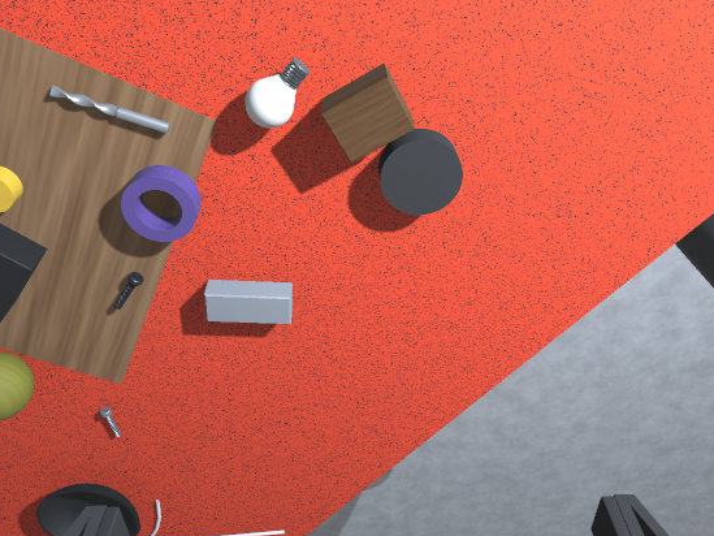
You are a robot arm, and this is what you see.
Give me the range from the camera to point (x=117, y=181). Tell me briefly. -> I'd say 42.8 cm.
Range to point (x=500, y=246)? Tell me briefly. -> About 46.8 cm from the camera.
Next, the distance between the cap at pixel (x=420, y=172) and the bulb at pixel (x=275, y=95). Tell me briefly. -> ~10.9 cm
